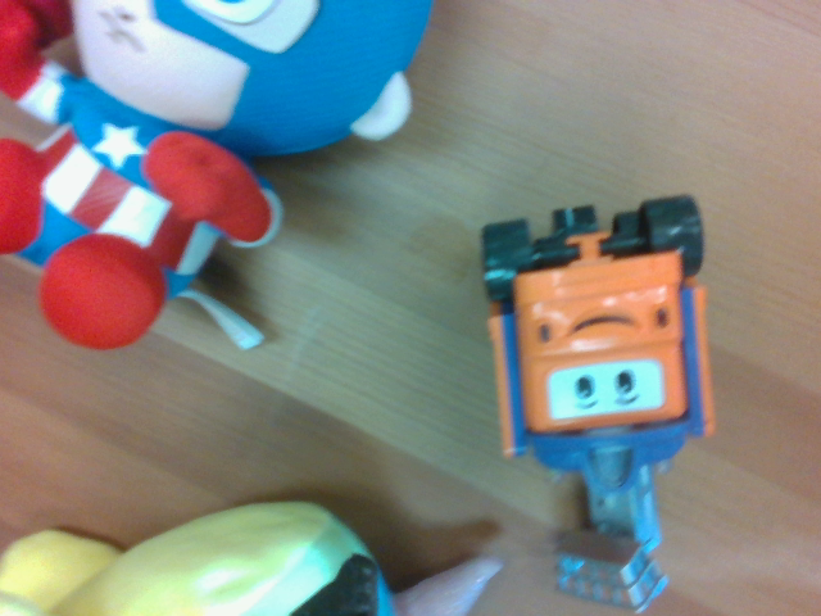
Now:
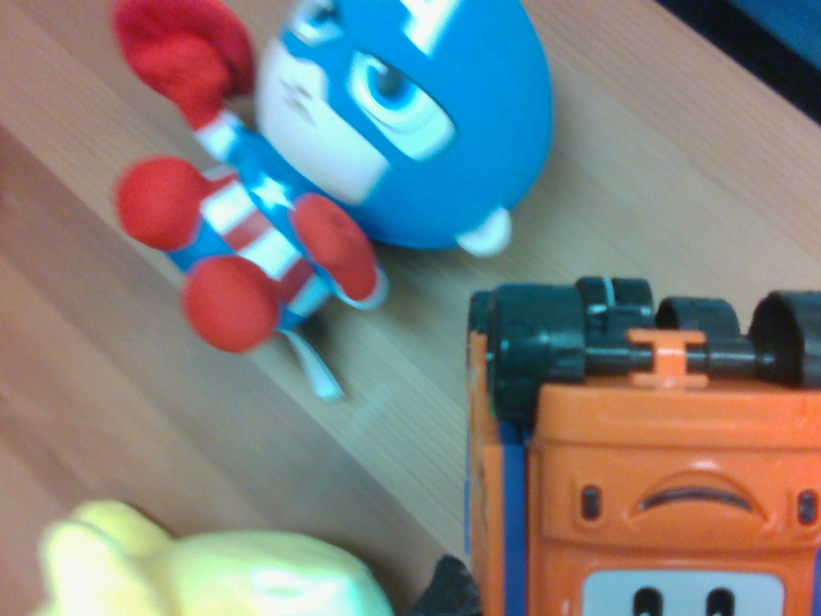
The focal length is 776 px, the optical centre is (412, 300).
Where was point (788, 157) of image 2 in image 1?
out of view
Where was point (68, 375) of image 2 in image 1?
out of view
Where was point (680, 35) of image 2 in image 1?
out of view
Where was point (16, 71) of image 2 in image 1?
out of view
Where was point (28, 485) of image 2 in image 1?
out of view
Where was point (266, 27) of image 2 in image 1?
out of view
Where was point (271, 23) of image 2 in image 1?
out of view
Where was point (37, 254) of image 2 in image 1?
out of view
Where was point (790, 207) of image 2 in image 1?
out of view
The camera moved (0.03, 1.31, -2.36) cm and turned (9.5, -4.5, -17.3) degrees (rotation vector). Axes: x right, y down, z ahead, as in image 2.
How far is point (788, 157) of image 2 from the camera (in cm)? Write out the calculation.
Match in image 1: out of view, so can't triangulate
Depth by eye ≈ 26.1 cm
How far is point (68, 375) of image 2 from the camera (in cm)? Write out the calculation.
Match in image 1: out of view, so can't triangulate
Depth by eye ≈ 29.8 cm
